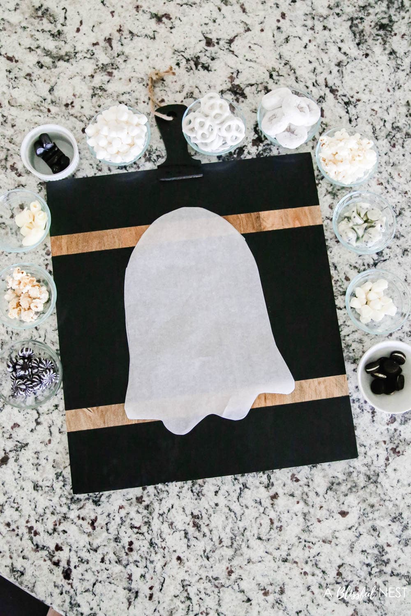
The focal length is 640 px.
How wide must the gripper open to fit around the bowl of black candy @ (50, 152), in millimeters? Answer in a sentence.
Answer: It's about 87 mm across.
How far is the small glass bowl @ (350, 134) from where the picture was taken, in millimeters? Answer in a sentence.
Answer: Its depth is about 953 mm.
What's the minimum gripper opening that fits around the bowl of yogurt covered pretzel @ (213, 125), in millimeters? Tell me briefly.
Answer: About 92 mm across.
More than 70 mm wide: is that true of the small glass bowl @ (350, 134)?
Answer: yep
